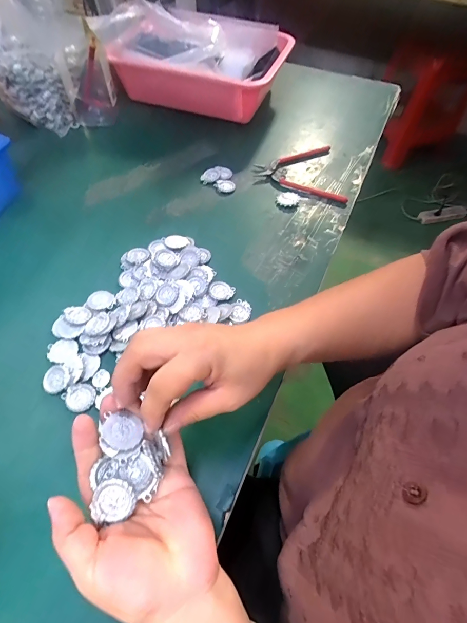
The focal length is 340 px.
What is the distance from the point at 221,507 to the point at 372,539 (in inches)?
5.23

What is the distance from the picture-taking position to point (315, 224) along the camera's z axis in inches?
18.80

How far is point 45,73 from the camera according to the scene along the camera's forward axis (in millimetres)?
546

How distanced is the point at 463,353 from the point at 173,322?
26.2 centimetres

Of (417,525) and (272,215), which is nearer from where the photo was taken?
(417,525)

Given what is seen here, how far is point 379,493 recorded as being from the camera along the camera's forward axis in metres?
0.21

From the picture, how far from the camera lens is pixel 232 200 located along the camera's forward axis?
498 millimetres

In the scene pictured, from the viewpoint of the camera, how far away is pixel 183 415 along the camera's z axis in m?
0.24

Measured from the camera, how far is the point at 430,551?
16.9 centimetres

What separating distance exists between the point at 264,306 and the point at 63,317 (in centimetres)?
22.5

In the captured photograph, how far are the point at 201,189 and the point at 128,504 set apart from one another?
0.42m

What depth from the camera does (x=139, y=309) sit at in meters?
0.37

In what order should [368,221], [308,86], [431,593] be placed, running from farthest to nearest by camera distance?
[368,221], [308,86], [431,593]

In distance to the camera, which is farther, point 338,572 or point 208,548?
point 208,548

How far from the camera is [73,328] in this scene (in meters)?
0.36

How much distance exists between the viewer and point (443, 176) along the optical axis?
1.84 meters

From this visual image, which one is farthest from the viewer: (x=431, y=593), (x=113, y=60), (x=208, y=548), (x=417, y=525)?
(x=113, y=60)

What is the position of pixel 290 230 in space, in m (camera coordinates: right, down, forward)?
(0.078, -0.112, 0.470)

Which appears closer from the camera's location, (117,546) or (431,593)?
(431,593)

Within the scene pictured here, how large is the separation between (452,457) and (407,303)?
0.14 m

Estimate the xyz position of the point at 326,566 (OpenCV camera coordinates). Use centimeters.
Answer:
(5.6, 15.5, 20.4)

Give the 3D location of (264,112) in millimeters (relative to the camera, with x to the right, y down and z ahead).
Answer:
(55, -358, 614)

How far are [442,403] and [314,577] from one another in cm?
13.4
